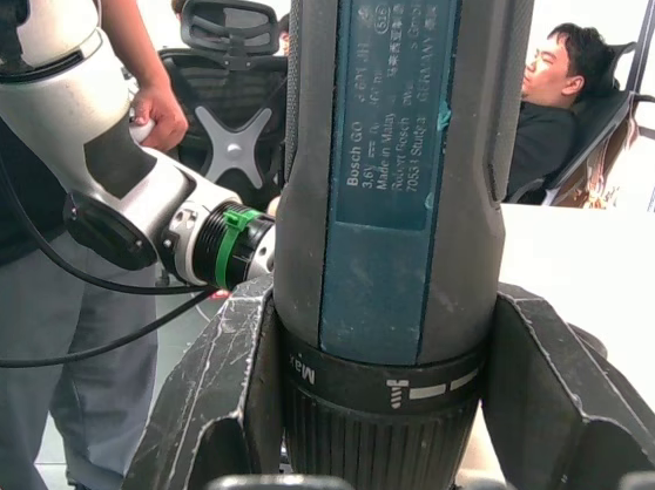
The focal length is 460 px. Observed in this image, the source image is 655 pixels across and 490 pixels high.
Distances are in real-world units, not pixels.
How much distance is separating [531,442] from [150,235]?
258 mm

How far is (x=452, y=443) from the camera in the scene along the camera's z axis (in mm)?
80

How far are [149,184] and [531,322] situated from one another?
0.265 meters

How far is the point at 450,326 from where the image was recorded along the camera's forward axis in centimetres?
6.9

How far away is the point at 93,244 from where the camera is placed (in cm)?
29.3

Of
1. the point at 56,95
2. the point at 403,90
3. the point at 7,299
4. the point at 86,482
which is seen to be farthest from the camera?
the point at 86,482

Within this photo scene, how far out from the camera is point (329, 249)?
67 mm

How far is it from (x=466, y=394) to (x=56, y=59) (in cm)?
25.2

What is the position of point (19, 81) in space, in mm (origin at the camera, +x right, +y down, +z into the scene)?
(-153, -81, 233)

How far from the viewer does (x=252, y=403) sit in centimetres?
6.2

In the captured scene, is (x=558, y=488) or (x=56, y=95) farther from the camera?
(x=56, y=95)

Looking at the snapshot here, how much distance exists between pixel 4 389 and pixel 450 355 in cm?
64.1

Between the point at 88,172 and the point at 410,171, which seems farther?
the point at 88,172

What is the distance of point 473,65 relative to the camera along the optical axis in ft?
0.193

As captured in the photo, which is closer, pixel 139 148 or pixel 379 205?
pixel 379 205

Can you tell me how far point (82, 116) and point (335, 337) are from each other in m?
0.243

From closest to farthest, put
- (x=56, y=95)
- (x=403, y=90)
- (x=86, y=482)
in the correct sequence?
(x=403, y=90)
(x=56, y=95)
(x=86, y=482)

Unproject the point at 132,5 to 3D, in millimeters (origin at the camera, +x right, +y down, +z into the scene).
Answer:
(-276, -339, 655)

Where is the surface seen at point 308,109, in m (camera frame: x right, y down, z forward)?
(-0.003, -0.019, 0.065)

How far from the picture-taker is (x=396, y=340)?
2.69 inches

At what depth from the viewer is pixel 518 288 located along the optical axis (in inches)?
3.14

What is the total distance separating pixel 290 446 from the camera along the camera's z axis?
88 millimetres
